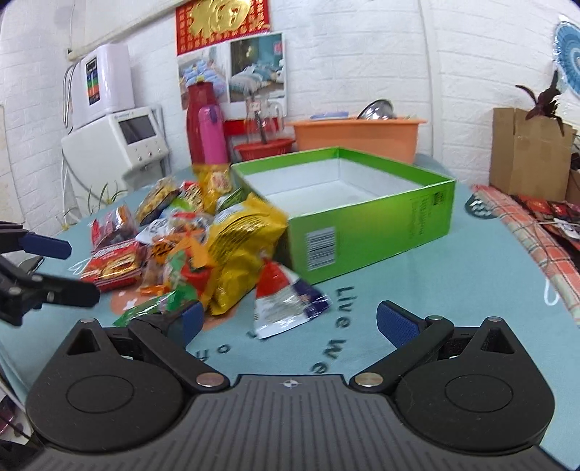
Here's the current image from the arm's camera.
1. Could you tell me how far apart the green box @ (x=362, y=232) and the red-white-blue packet @ (x=286, y=300) really are (centimeters)? Number only.
9.5
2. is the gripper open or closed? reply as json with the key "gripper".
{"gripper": "open"}
3. How much distance separates the camera from the big yellow bag @ (x=243, y=249) (centimeters)? Number only.
22.4
4. In the actual world, the spot at pixel (x=321, y=24) is how far from the big yellow bag @ (x=243, y=249) (centimeters)? Number only.
77.5
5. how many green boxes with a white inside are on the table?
there is one green box with a white inside.
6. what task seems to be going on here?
it looks like the robot is picking up snack packets from the table, maybe to put them in the box.
7. Roughly how far is the spot at pixel (x=228, y=318) from the spot at pixel (x=472, y=107) in the actual scene (centimeters)? Number only.
86.0
